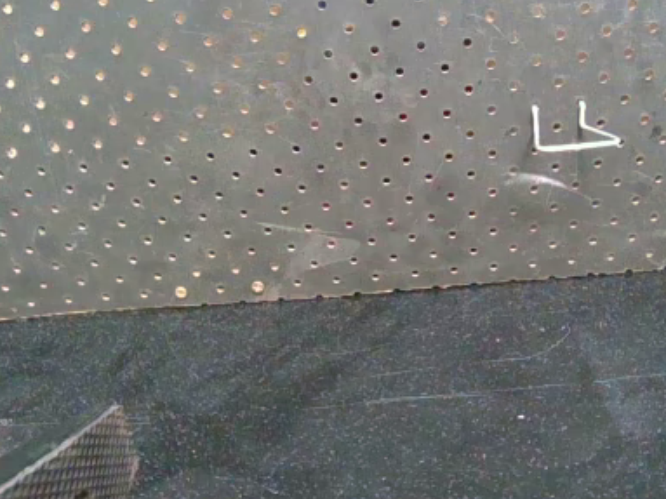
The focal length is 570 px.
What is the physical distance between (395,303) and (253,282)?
97 millimetres

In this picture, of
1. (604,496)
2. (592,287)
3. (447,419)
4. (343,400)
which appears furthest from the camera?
(592,287)

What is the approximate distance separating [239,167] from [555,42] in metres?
0.199

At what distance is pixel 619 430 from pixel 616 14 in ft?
0.722

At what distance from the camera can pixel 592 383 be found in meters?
0.290

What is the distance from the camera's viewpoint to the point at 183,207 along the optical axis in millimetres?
367

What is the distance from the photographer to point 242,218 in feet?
1.203

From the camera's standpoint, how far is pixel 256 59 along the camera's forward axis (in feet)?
1.049

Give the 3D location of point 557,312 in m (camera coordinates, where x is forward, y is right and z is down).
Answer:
(0.340, 0.140, 0.039)

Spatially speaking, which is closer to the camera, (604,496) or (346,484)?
(604,496)

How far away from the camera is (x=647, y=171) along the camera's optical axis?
32.9cm

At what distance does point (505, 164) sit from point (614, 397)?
145mm

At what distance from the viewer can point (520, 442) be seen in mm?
268

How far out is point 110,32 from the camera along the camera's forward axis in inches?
12.62

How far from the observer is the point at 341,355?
33.8 centimetres

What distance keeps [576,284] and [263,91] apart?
0.234 metres

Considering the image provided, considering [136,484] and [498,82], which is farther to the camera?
[498,82]

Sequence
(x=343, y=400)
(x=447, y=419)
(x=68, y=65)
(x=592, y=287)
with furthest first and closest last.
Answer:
1. (x=592, y=287)
2. (x=68, y=65)
3. (x=343, y=400)
4. (x=447, y=419)

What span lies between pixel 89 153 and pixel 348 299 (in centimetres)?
18.5

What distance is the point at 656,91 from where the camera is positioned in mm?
307

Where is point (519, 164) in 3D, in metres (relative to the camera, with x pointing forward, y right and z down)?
(0.334, 0.114, -0.052)

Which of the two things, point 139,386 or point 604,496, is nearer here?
point 604,496

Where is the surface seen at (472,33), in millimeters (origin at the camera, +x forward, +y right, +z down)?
(302, 78, -120)
